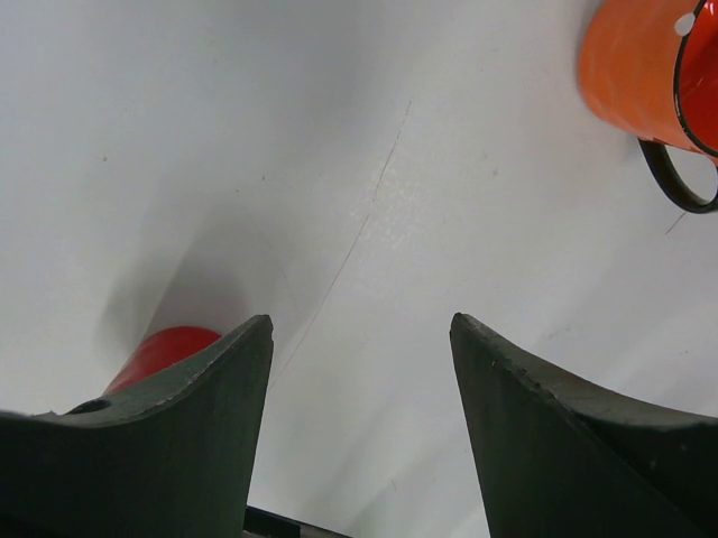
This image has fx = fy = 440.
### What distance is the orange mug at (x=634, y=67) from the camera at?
Roughly 201 mm.

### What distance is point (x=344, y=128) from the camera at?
Roughly 256 mm.

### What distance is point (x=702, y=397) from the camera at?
Roughly 378 mm.

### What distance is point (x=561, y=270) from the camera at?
Roughly 311 mm.

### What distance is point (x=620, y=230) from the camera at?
Roughly 301 mm.

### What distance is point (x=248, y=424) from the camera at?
Roughly 118 mm.

